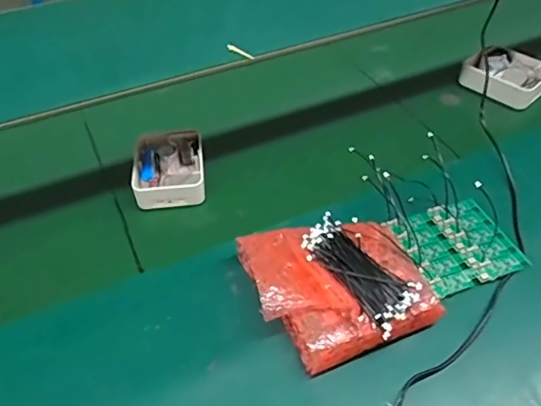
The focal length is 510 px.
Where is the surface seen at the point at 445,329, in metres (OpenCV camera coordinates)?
(0.195, 0.141, 0.577)

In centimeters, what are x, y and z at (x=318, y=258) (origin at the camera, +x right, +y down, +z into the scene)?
(5.4, 6.3, 57.9)

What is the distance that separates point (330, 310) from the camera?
552 mm

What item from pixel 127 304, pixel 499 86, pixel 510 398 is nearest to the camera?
pixel 510 398

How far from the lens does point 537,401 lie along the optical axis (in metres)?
0.530

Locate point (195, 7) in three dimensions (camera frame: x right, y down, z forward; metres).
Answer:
(-0.160, -0.420, 1.086)

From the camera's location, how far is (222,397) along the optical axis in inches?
21.10

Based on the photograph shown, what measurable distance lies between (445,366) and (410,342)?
4.6 centimetres

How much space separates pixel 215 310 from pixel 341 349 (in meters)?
0.152

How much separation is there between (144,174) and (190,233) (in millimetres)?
114

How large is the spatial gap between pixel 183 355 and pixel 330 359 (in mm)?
162

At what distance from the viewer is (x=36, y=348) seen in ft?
1.886

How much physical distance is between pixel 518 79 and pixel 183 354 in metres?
0.702

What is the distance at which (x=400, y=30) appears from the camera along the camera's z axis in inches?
38.85

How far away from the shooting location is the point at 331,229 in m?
0.616

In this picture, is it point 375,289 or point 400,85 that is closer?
point 375,289

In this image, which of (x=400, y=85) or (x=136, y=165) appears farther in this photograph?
(x=400, y=85)

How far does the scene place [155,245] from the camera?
2.230ft

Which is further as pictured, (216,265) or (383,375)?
(216,265)

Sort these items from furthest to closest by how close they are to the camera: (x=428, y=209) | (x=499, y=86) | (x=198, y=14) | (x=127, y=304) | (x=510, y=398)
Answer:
(x=198, y=14) > (x=499, y=86) > (x=428, y=209) > (x=127, y=304) > (x=510, y=398)

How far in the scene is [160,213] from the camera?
720 millimetres

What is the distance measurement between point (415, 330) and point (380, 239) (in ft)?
0.362

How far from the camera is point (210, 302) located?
23.68 inches
